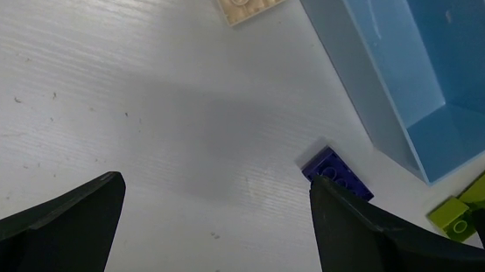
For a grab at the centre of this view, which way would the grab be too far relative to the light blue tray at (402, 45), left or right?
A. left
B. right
A. left
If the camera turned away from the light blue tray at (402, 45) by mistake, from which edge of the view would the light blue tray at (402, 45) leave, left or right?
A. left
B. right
B. right
